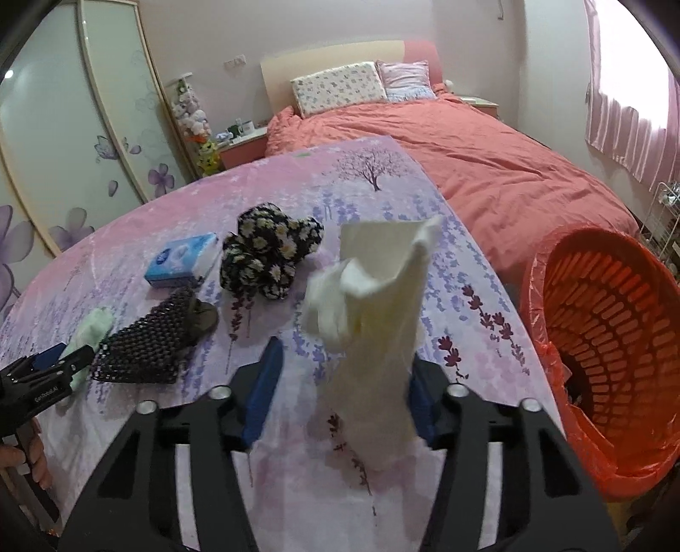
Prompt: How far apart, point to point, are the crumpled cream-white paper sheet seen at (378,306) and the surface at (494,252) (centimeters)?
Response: 53.6 centimetres

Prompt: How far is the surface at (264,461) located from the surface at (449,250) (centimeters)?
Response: 18.2 centimetres

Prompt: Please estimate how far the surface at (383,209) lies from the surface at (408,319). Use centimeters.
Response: 16.7 centimetres

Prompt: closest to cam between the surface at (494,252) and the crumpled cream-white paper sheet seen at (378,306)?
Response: the crumpled cream-white paper sheet seen at (378,306)

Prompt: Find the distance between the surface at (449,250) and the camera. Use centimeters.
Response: 18.3 centimetres

